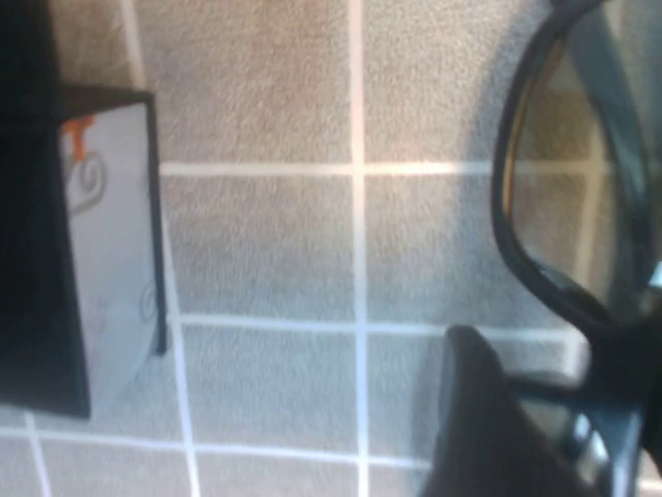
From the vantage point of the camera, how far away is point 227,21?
131 millimetres

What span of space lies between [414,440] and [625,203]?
3.00 inches

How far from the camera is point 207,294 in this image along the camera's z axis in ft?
0.510

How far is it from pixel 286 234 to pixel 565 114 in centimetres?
6.5

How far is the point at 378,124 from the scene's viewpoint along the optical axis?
133 millimetres

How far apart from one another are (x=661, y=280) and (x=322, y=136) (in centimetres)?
7.9

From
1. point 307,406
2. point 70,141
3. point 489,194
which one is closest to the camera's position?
point 70,141

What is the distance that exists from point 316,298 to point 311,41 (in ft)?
0.193

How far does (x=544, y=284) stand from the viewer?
0.137m

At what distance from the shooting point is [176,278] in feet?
0.509

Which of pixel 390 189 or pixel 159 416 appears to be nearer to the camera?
pixel 390 189

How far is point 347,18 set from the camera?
12.6 cm

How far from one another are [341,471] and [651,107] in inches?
4.49

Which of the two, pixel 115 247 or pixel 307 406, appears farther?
pixel 307 406

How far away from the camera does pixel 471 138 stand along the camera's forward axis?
0.429ft

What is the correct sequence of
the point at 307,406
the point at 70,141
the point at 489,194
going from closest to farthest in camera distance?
the point at 70,141 < the point at 489,194 < the point at 307,406

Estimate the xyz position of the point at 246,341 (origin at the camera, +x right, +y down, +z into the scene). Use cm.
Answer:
(-1.9, 2.2, 15.8)

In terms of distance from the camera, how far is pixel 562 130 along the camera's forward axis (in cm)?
12.7

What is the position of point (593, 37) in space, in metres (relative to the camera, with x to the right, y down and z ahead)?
(0.052, -0.042, 0.120)

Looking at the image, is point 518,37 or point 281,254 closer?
point 518,37

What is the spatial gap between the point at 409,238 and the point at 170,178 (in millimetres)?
57

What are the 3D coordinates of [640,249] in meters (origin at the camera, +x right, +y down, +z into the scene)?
(0.067, -0.001, 0.133)

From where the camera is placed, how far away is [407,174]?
0.136 meters
